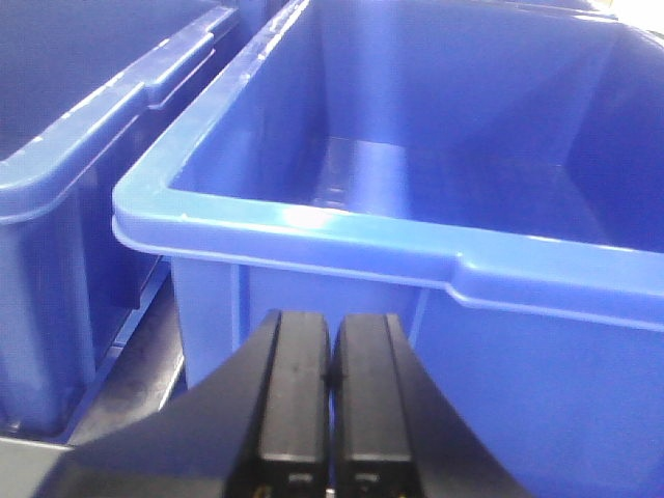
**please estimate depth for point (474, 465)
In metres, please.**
About 0.069 metres from the camera.

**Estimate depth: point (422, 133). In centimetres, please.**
The camera is 61.5 centimetres from point (422, 133).

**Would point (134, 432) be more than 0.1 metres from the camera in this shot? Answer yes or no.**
no

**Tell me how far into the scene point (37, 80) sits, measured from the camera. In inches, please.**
Roughly 19.5 inches.

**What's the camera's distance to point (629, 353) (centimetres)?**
Its depth is about 18.5 centimetres.

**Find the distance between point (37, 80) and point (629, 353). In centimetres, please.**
I'd say 52.4 centimetres.

